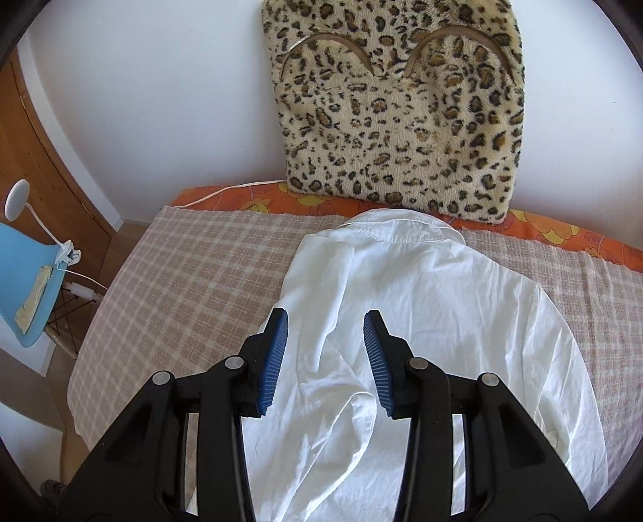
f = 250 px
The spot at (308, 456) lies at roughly 6 inches from the camera.
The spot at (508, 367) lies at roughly 7 inches from the camera.
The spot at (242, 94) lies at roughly 15 inches from the camera.
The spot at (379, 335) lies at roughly 4 inches from the camera.
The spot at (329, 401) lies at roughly 7 inches from the camera.
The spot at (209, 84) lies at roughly 15 inches from the camera.
